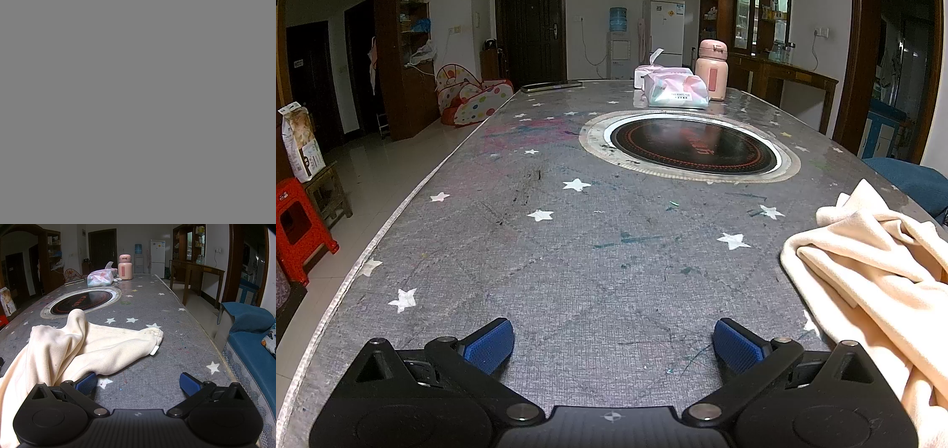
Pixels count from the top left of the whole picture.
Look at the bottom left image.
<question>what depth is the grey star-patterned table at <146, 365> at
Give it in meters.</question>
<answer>0.174</answer>
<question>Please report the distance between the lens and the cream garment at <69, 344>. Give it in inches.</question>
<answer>5.9</answer>
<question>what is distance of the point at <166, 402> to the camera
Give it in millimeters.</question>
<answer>129</answer>
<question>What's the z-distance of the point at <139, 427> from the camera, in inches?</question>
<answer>1.8</answer>
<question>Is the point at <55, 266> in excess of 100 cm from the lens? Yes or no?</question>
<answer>yes</answer>
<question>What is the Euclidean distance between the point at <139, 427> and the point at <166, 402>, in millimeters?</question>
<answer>94</answer>
